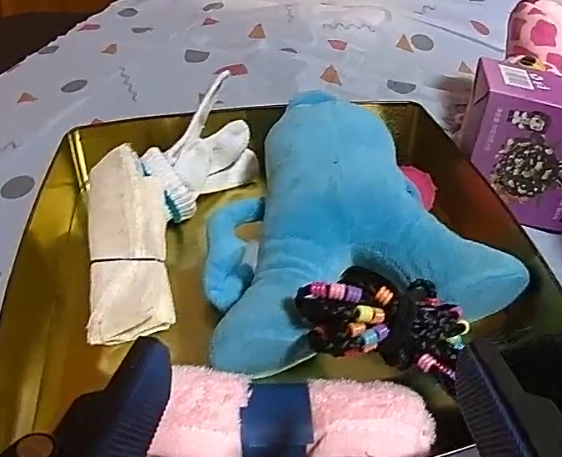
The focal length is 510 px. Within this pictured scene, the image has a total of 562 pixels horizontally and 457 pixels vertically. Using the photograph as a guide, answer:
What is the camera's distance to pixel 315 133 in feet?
1.026

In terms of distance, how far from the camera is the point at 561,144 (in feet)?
1.005

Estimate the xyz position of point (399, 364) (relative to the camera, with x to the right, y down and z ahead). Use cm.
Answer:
(5.3, 6.2, 22.2)

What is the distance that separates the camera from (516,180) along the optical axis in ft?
1.096

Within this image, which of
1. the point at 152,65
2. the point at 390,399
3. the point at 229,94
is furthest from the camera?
the point at 152,65

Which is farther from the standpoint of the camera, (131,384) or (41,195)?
(41,195)

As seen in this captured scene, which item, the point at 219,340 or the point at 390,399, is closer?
the point at 390,399

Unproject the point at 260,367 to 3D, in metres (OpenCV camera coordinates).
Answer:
(-0.010, 0.066, 0.240)

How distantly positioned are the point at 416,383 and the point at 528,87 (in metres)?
0.207

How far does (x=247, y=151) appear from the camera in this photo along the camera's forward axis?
0.380 m

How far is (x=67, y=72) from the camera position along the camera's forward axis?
0.556 metres

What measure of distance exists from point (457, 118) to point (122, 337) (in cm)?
36.5

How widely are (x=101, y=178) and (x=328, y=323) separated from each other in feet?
0.521

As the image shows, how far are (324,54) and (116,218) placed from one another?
37.3cm

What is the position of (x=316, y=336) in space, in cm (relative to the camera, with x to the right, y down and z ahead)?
(1.5, 4.7, 22.2)

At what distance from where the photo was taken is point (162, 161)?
32.7 cm

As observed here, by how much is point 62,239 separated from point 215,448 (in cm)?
19.6

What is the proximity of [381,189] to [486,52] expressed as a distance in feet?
1.465

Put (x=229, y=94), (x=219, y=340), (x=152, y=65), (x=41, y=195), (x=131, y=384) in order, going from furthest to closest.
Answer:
(x=152, y=65) > (x=229, y=94) > (x=41, y=195) > (x=219, y=340) > (x=131, y=384)

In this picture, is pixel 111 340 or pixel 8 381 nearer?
pixel 8 381

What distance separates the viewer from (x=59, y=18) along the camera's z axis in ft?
2.363

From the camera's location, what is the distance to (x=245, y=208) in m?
0.313

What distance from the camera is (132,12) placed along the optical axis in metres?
0.703
